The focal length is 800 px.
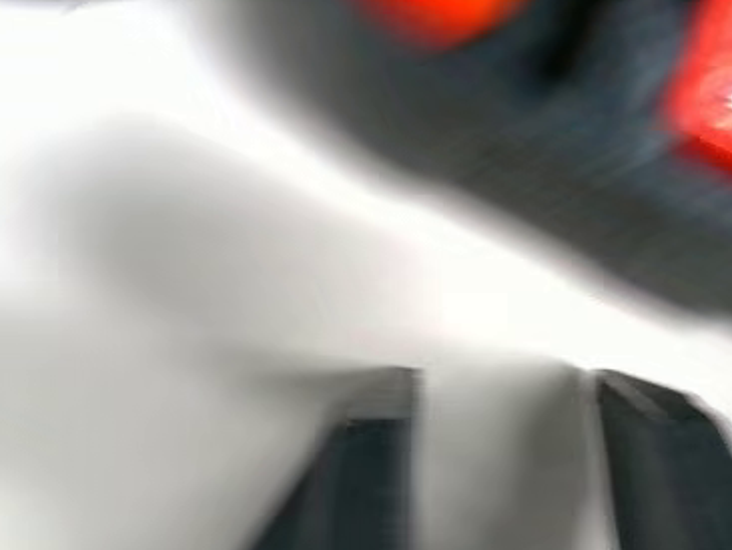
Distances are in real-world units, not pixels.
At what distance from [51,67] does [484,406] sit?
0.07 meters

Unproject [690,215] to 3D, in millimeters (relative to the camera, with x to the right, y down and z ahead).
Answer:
(39, -7, 94)

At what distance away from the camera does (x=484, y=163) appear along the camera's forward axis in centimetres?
10.3

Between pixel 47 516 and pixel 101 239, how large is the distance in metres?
0.04

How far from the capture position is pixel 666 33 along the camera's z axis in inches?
3.96

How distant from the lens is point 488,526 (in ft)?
0.32

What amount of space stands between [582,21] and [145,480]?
7.8cm

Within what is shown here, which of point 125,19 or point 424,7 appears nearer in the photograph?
point 424,7

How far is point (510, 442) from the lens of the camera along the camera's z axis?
0.334 feet

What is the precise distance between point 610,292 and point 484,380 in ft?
0.07

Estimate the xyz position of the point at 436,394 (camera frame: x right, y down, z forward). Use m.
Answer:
(0.009, 0.016, 0.103)

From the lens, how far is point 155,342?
103 mm

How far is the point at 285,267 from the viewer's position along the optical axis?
0.350 feet

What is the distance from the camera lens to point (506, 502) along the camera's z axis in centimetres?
9.9

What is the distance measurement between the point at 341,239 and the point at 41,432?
1.75 inches

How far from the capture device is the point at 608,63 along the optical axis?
9.9 cm

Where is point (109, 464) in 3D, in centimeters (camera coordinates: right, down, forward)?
(-3.1, 2.3, 9.7)

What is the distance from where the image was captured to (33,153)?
0.357ft

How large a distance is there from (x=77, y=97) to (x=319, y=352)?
0.05m
